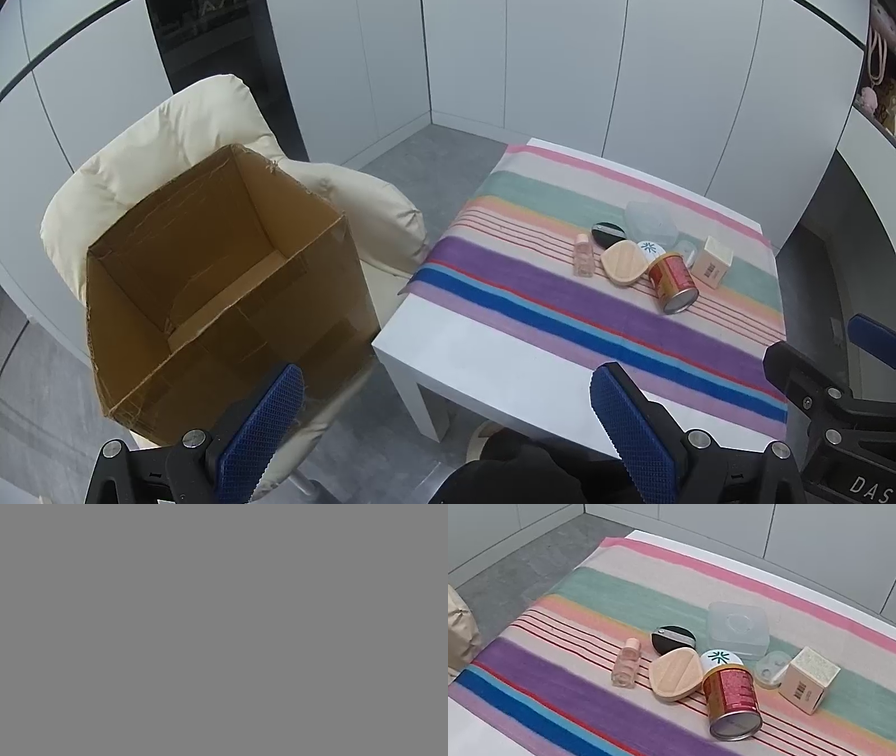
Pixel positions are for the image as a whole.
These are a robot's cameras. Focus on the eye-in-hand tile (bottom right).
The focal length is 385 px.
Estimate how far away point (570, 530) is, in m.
1.59
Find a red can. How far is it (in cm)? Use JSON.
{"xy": [731, 700], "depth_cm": 37.2}
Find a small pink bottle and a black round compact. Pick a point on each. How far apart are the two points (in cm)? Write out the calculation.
Small pink bottle: at (626, 661), depth ≈ 46.1 cm
Black round compact: at (673, 637), depth ≈ 47.4 cm
Difference in the image plane ≈ 6.5 cm
Depth difference = 47.4 - 46.1 = 1.3 cm
Straight-line distance = √(difference in the image plane² + depth difference²) = √(6.5² + 1.3²) = 6.6 cm
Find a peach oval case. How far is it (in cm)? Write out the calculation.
Location: (677, 675)
Opposite edges: (650, 686), (700, 664)
Span in pixels = √((700 - 650)² + (686 - 664)²) = 55 px
True span ≈ 6.1 cm
Depth = focal length × true span / span in pixels = 385 × 6.1 / 55 = 42.7 cm
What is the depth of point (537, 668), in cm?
46.3
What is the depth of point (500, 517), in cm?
133.2
